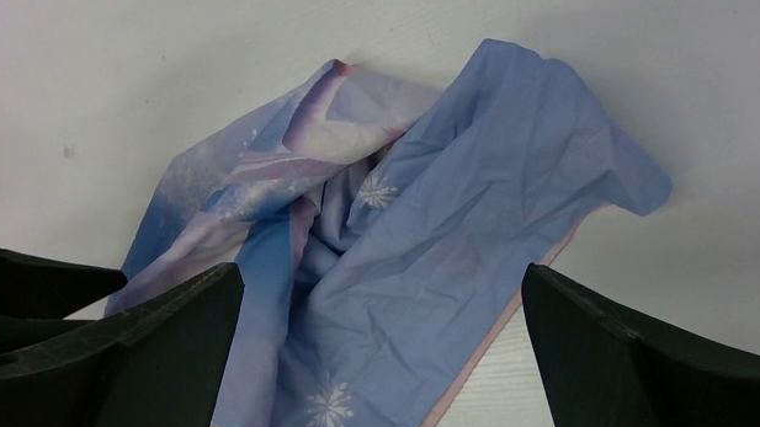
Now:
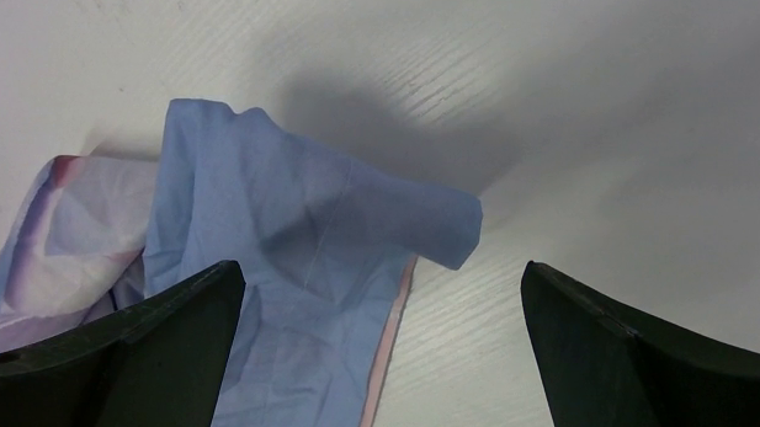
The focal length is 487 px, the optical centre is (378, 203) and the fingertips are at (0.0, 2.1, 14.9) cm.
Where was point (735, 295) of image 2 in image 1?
out of view
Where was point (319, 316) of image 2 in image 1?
[496, 236]
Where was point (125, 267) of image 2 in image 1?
[387, 142]
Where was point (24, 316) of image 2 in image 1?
[299, 157]
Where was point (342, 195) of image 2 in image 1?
[600, 131]
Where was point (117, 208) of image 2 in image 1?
[393, 100]
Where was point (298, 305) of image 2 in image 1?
[497, 216]
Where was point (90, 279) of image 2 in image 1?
[363, 143]
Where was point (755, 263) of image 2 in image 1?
out of view
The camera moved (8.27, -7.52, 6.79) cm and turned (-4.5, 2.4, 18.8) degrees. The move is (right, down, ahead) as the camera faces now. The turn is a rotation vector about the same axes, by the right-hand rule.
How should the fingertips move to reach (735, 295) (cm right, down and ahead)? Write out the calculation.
Same point in image 1: out of view, so can't triangulate
Depth ≈ 17.9 cm
Right of the camera ≈ 13.3 cm
Down from the camera ≈ 3.4 cm
From the fingertips = (right, down, depth) - fingertips = (13.3, 3.4, 17.9) - (0.0, 2.1, 14.9) = (13.3, 1.3, 3.0) cm
Between the fingers? no
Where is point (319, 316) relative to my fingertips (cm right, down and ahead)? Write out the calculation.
Same point in image 1: (496, 236)
Lens distortion: small
Corrected for the turn = (496, 236) rotated by (4.5, -2.4, -18.8) degrees = (473, 162)
Disparity in x = 473 - 319 = 154 px
Pixels from centre = 473 - 378 = 95 px
Depth = (focal length × move right - pixels from centre × move ahead) / disparity = (487 × 8.27 - 95 × 6.79) / 154 = (4027.49 - 645.05) / 154 = 3382.44 / 154 = 22.0 cm
Right of the camera = (x - centre x) × depth / focal length = (319 - 378) × 22.0 / 487 = -2.7 cm
Down from the camera = (y - centre y) × depth / focal length = (316 - 203) × 22.0 / 487 = 5.1 cm
From the fingertips = (right, down, depth) - fingertips = (-2.7, 5.1, 22.0) - (0.0, 2.1, 14.9) = (-2.7, 3.0, 7.1) cm
Between the fingers? no
